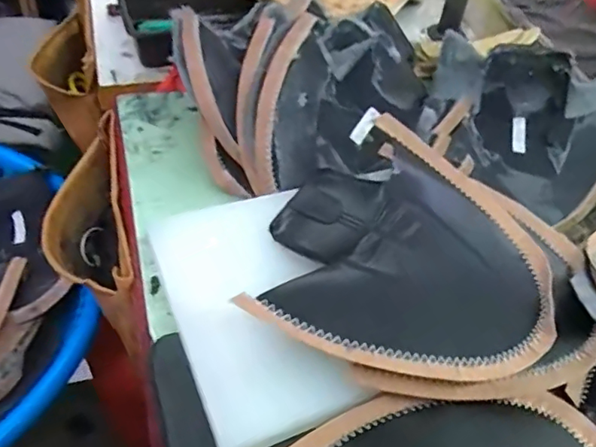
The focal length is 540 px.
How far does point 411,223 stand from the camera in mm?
435

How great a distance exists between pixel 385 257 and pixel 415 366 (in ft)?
0.309

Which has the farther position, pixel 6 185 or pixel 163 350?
pixel 6 185

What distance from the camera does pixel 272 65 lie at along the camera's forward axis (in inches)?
21.04

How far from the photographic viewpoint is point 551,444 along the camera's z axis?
37.1 cm

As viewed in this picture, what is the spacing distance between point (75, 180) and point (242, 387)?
1.251 feet

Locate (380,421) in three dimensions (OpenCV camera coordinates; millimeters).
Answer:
(57, 135, 369)

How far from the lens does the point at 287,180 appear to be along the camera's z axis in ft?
1.722

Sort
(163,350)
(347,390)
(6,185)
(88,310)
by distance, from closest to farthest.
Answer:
(347,390)
(163,350)
(88,310)
(6,185)

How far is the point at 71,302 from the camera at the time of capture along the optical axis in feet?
2.211

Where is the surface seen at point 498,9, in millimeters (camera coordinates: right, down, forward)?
(296, -316, 781)

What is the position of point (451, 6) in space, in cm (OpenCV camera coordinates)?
(22.5, -31.8, 78.2)

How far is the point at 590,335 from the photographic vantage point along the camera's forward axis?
0.403m

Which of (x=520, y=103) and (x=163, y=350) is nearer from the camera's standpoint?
(x=163, y=350)

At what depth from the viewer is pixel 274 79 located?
523 mm

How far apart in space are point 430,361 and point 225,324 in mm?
147

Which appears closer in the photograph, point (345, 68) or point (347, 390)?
point (347, 390)

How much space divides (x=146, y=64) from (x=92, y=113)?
143 millimetres

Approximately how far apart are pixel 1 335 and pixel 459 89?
63.7cm

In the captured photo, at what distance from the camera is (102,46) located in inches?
30.17

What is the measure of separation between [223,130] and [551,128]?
37.1 cm

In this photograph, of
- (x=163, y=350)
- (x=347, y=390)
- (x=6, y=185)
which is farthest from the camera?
(x=6, y=185)

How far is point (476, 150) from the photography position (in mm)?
625
